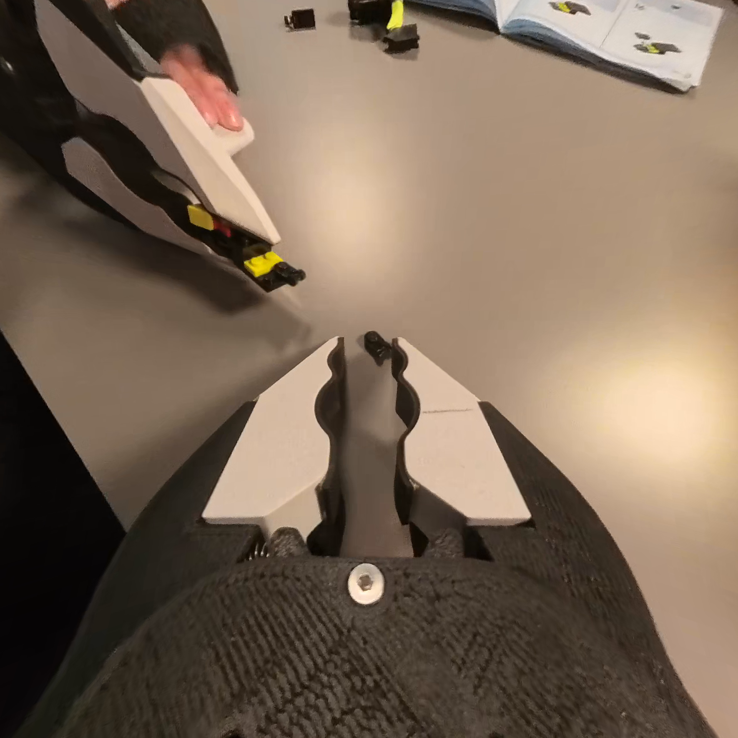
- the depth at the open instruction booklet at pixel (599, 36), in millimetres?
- 214 millimetres
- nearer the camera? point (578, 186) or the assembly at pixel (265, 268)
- the assembly at pixel (265, 268)
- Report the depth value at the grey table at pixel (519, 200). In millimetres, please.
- 182 millimetres
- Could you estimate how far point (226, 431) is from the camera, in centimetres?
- 8.5 centimetres
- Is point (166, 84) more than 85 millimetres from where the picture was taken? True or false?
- true
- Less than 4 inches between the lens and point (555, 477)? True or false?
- true
